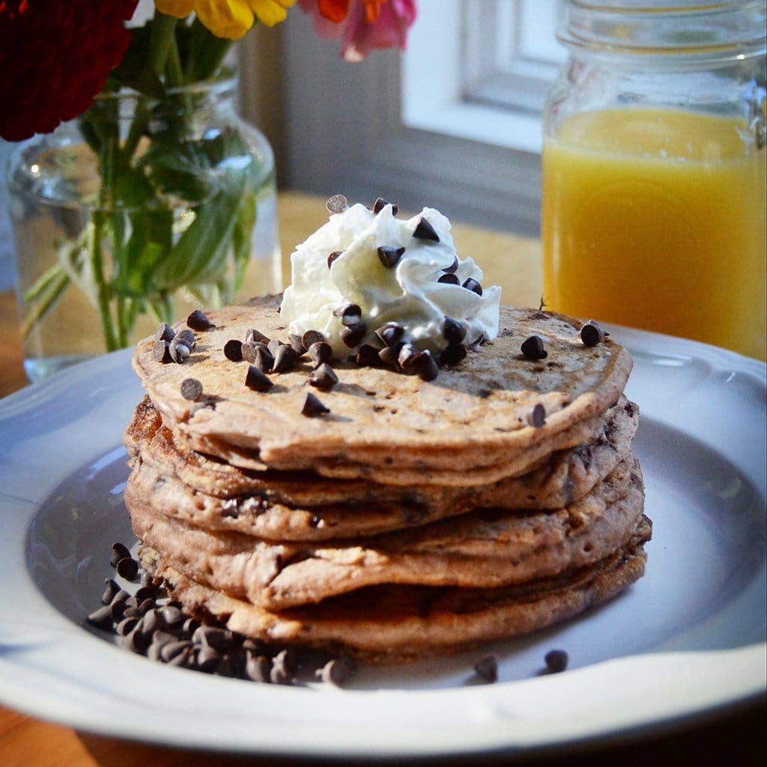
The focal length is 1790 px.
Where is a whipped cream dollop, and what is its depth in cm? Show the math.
Location: (386, 281)
Edges: (293, 270), (500, 293)
Size in pixels = √((500 − 293)² + (293 − 270)²) = 208 px
Actual size ≈ 5.0 cm
Distance from the camera = focal length × actual size ÷ size in pixels = 1790 × 5.0 ÷ 208 = 43.0 cm
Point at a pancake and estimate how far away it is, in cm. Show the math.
Location: (403, 550)
Edges: (172, 565), (633, 527)
Size in pixels = √((633 − 172)² + (565 − 527)²) = 463 px
Actual size ≈ 10.2 cm
Distance from the camera = focal length × actual size ÷ size in pixels = 1790 × 10.2 ÷ 463 = 39.4 cm
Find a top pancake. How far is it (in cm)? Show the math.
Location: (390, 401)
Edges: (153, 401), (620, 389)
Size in pixels = √((620 − 153)² + (401 − 389)²) = 467 px
Actual size ≈ 10.5 cm
Distance from the camera = focal length × actual size ÷ size in pixels = 1790 × 10.5 ÷ 467 = 40.2 cm
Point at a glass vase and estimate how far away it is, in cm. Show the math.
Location: (138, 220)
Edges: (22, 319), (252, 126)
Size in pixels = √((252 − 22)² + (319 − 126)²) = 300 px
Actual size ≈ 9.3 cm
Distance from the camera = focal length × actual size ÷ size in pixels = 1790 × 9.3 ÷ 300 = 55.5 cm
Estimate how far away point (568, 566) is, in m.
0.406
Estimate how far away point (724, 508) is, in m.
0.459
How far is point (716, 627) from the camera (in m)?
0.386
